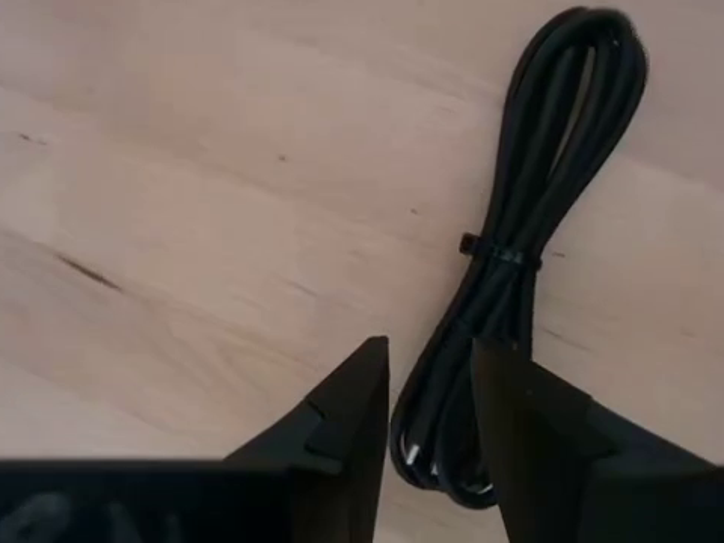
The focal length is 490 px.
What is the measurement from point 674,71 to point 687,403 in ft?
0.327

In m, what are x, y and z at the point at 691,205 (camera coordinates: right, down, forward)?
(0.097, -0.019, 0.139)

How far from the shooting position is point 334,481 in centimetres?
4.1

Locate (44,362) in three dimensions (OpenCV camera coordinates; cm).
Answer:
(-11.7, 3.4, 18.6)

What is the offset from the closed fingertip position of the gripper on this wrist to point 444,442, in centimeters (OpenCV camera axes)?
(0.7, 3.0, 3.0)

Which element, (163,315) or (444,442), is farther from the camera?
(163,315)

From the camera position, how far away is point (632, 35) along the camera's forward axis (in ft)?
0.410

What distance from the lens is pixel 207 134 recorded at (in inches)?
6.44

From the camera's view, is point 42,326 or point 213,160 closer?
point 213,160

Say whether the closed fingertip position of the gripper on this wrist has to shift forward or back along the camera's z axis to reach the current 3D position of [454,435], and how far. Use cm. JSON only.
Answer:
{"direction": "forward", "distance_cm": 3.0}

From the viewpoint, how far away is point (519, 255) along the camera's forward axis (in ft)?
0.439

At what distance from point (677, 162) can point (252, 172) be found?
5.14 inches

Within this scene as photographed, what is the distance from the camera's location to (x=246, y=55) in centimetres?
15.8

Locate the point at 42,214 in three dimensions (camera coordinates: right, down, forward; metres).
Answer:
(-0.113, -0.020, 0.179)

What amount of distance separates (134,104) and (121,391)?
101 mm

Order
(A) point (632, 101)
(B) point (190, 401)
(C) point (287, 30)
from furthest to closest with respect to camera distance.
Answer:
(B) point (190, 401)
(C) point (287, 30)
(A) point (632, 101)

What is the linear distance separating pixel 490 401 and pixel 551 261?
0.238 feet

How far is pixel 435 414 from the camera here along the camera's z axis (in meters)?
0.139

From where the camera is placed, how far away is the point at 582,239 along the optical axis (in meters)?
0.146

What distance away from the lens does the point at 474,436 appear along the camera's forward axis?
0.140 metres

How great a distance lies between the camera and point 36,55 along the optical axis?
172 millimetres

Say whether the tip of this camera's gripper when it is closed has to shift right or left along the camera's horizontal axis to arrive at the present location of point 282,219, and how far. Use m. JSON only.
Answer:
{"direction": "left", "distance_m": 0.042}

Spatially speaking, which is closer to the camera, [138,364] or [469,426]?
[469,426]

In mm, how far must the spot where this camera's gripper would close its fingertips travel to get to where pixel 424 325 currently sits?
49

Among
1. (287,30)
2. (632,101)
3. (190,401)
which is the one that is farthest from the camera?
(190,401)

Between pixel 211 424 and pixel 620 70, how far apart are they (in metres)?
0.170
